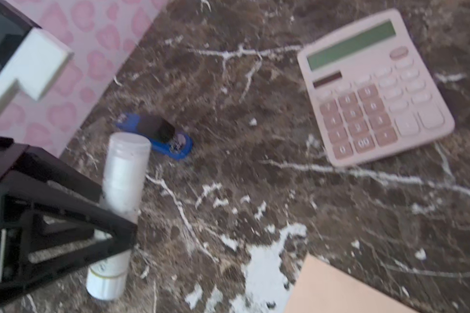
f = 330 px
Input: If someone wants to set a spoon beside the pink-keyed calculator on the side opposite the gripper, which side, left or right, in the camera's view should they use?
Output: right
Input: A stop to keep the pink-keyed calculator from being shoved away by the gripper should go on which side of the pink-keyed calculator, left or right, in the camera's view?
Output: right
